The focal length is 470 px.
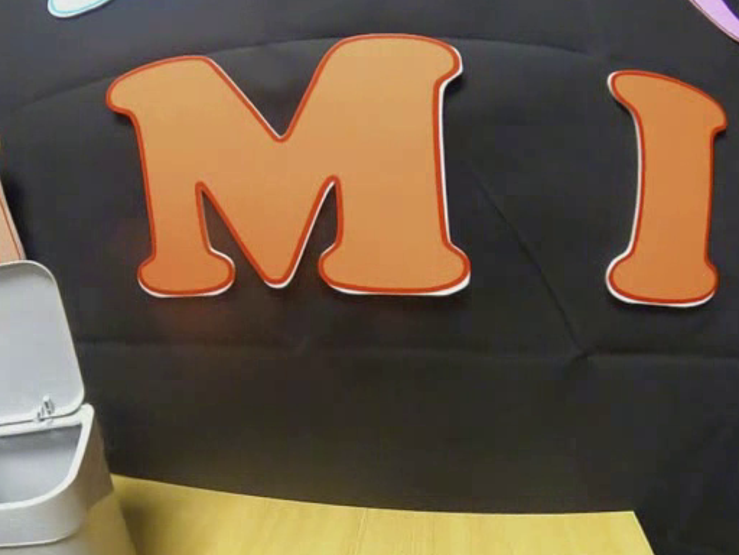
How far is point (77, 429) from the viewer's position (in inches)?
15.57

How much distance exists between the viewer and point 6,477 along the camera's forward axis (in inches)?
14.76

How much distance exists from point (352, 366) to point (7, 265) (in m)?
0.379

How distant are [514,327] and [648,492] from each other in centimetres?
37.4

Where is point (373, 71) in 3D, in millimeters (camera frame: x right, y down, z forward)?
(15, -225, 409)

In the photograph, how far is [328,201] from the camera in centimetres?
44.5

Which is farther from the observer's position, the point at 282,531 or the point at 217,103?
the point at 282,531

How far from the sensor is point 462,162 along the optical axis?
1.421ft

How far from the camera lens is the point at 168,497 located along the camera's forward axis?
1.961 ft

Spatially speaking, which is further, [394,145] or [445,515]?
[445,515]

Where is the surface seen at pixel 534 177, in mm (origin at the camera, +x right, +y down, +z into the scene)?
(165, -118, 433)

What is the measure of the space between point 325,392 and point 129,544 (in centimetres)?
30.6

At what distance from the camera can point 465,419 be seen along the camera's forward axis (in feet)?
1.672

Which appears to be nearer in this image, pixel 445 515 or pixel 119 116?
pixel 119 116

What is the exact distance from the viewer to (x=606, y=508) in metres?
0.534

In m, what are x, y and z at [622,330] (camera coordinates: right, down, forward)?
(0.286, 0.047, 0.465)

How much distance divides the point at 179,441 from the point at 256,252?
325 mm

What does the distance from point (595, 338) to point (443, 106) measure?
30.9 cm

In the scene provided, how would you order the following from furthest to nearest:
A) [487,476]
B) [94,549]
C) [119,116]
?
[487,476] → [119,116] → [94,549]

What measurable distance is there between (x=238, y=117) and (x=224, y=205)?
104mm

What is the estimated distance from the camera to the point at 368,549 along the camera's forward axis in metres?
0.521

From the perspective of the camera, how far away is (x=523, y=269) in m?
0.458

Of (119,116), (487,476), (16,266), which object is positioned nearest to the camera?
(16,266)
